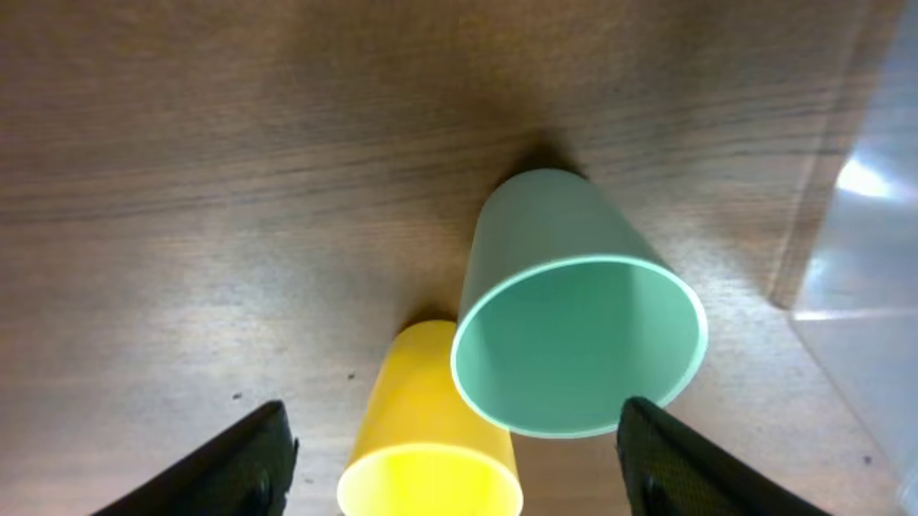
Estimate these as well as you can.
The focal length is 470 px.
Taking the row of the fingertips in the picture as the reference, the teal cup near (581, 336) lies above it.
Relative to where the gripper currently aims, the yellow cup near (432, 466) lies 1.4 centimetres to the left and 12.7 centimetres down.
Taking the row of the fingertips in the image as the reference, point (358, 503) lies below it.
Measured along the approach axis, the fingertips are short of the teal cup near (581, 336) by 8.5 centimetres.
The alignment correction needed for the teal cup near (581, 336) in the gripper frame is 4.9 centimetres to the right and 3.9 centimetres down.
